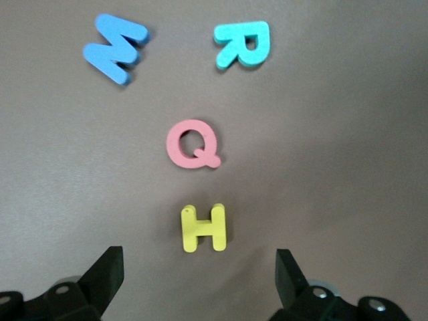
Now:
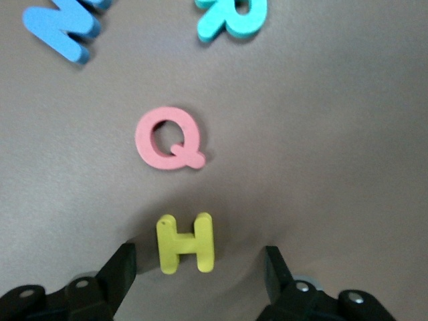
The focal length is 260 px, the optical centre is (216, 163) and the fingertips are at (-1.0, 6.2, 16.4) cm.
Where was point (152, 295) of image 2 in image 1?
[175, 270]
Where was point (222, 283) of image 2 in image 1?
[233, 260]
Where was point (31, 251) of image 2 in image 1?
[77, 234]
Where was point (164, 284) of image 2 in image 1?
[185, 260]
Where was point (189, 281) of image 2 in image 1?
[206, 258]
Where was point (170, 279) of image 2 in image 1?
[190, 256]
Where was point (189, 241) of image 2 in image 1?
[207, 226]
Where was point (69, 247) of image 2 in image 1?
[108, 231]
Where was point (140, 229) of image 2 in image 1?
[167, 216]
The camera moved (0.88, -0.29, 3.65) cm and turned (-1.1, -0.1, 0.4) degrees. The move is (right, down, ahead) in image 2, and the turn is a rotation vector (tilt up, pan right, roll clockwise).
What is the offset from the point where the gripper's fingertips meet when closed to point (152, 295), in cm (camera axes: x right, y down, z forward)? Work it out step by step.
In image 1: (175, 270)
Lens distortion: small
Without the rotation = (175, 270) rotated by (1.1, 0.1, -0.4) degrees = (177, 264)
Shift in y = 264 - 295 = -31 px
Pixels from centre = 264 - 163 = 101 px
Depth = (focal length * move down - pixels from centre * move ahead) / shift = (260 * (-0.29) - 101 * 3.65) / (-31) = (-75.4 - 368.65) / (-31) = -444.05 / (-31) = 14.3 cm
Right of the camera: about -3.6 cm
Down from the camera: about 7.4 cm
From the fingertips = (right, down, depth) - fingertips = (-3.6, 7.4, 14.3) - (-1.0, 6.2, 16.4) = (-2.6, 1.2, -2.1) cm
If I closed now, would that point be between the fingertips? maybe
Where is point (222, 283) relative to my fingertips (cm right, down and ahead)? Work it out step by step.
In image 1: (233, 260)
Lens distortion: small
Without the rotation = (233, 260) rotated by (1.1, 0.1, -0.4) degrees = (234, 254)
Shift in y = 254 - 283 = -29 px
Pixels from centre = 254 - 163 = 91 px
Depth = (focal length * move down - pixels from centre * move ahead) / shift = (260 * (-0.29) - 91 * 3.65) / (-29) = (-75.4 - 332.15) / (-29) = -407.55 / (-29) = 14.1 cm
Right of the camera = (x - centre x) * depth / focal length = (222 - 216) * 14.1 / 260 = 0.3 cm
Down from the camera = (y - centre y) * depth / focal length = (283 - 163) * 14.1 / 260 = 6.5 cm
From the fingertips = (right, down, depth) - fingertips = (0.3, 6.5, 14.1) - (-1.0, 6.2, 16.4) = (1.3, 0.3, -2.3) cm
If I closed now, would that point be between the fingertips? yes
